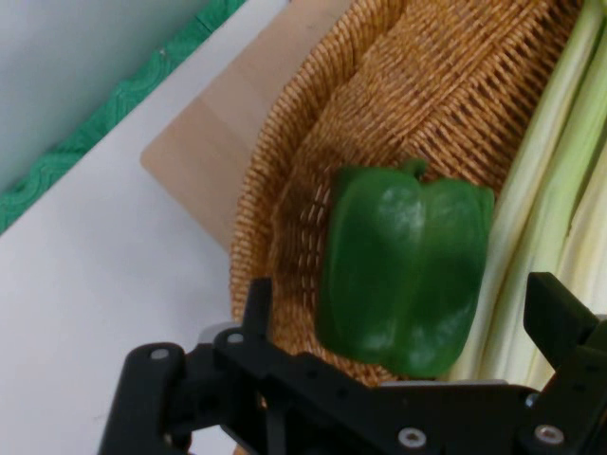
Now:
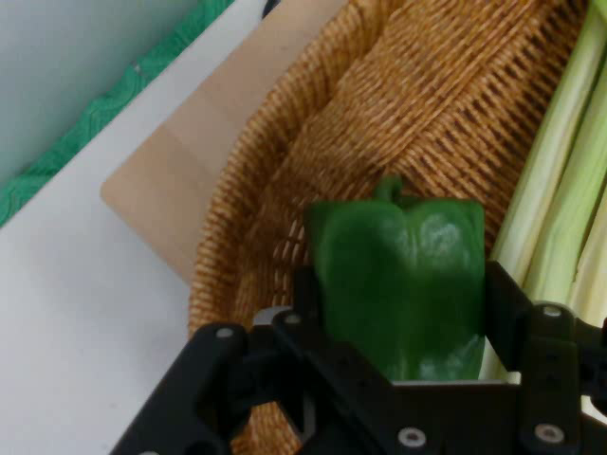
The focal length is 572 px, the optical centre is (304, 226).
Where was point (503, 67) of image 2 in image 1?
[514, 47]
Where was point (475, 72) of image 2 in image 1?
[488, 51]
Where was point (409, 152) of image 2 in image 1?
[426, 124]
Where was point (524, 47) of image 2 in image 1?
[534, 28]
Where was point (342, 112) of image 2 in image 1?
[366, 84]
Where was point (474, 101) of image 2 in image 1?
[487, 78]
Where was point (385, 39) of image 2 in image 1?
[407, 16]
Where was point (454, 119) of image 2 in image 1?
[469, 94]
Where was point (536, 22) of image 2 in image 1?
[545, 5]
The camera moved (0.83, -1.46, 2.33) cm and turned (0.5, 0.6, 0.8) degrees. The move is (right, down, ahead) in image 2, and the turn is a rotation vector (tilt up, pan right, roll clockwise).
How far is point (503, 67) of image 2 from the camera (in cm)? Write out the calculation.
Same point in image 1: (514, 47)
Lens distortion: small
Without the rotation = (514, 47) rotated by (-0.5, -0.6, -0.8) degrees = (504, 50)
Parallax in y = 50 - 67 = -17 px
Pixels from centre = 50 - 226 = -176 px
Depth = (focal length * move down - pixels from centre * move ahead) / parallax = (572 * (-1.46) - (-176) * 2.33) / (-17) = (-835.12 - (-410.08)) / (-17) = -425.04 / (-17) = 25.0 cm
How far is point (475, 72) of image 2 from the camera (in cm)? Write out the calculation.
Same point in image 1: (488, 51)
Lens distortion: small
Without the rotation = (488, 51) rotated by (-0.5, -0.6, -0.8) degrees = (479, 55)
Parallax in y = 55 - 72 = -17 px
Pixels from centre = 55 - 226 = -171 px
Depth = (focal length * move down - pixels from centre * move ahead) / parallax = (572 * (-1.46) - (-171) * 2.33) / (-17) = (-835.12 - (-398.43)) / (-17) = -436.69 / (-17) = 25.7 cm
